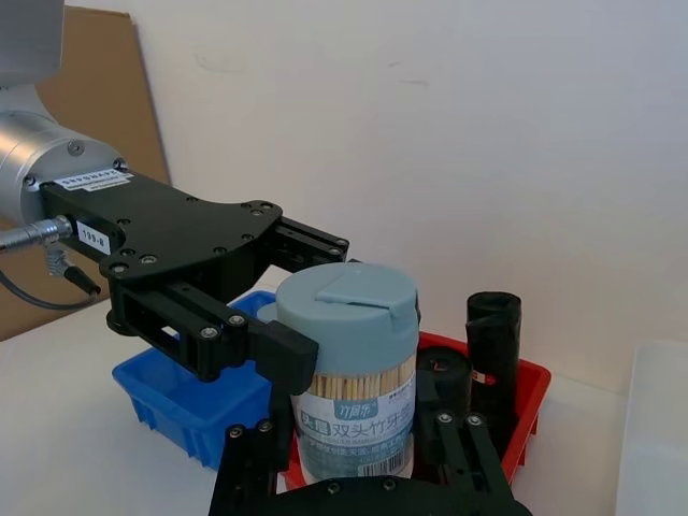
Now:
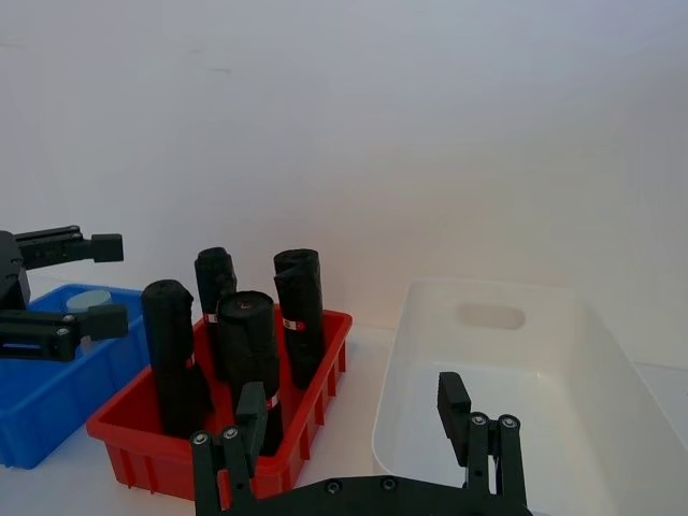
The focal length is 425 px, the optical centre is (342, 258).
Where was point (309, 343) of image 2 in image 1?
[499, 400]
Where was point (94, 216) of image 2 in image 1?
hidden
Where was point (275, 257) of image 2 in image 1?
[469, 300]
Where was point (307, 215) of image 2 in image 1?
[500, 243]
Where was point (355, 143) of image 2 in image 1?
[571, 164]
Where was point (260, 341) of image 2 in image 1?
[455, 410]
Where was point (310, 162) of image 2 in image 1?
[509, 184]
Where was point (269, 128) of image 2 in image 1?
[464, 145]
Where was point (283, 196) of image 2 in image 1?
[473, 220]
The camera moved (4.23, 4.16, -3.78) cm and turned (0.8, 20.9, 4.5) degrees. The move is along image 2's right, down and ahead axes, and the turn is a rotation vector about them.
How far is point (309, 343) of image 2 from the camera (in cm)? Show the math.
Same point in image 1: (499, 400)
Lens distortion: small
With the camera's turn undone = (499, 400) rotated by (-0.8, -20.9, -4.5) degrees = (348, 391)
Shift in y = 391 − 343 = 48 px
Pixels from centre = 391 − 258 = 133 px
Depth = (focal length × move down − pixels from centre × move ahead) ÷ shift = (425 × 4.16 − 133 × (-3.78)) ÷ 48 = (1768 − (-502.74)) ÷ 48 = 2270.74 ÷ 48 = 47.3 cm
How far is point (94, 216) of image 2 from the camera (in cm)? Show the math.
Same point in image 1: hidden, so can't triangulate
Depth by eye ≈ 69.3 cm
